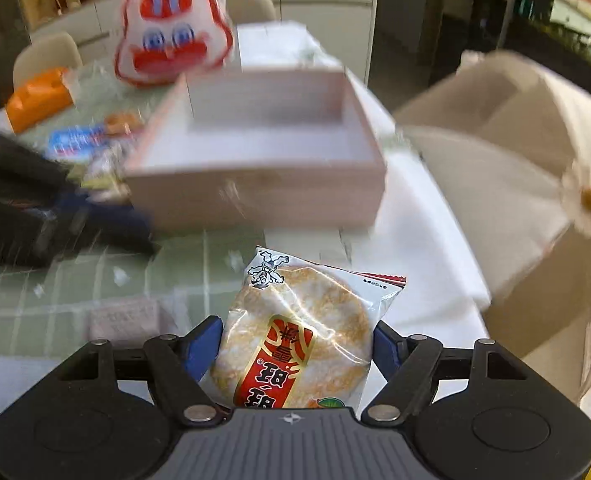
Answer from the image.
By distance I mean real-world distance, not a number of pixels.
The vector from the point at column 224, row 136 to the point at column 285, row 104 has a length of 8.7 centimetres.
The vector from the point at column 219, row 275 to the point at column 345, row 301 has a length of 12.9 centimetres.
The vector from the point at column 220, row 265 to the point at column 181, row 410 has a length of 18.7 centimetres.
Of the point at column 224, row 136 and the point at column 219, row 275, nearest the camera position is the point at column 219, row 275.
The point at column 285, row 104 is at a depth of 36.4 centimetres.
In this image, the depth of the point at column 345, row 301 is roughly 12.9 centimetres.
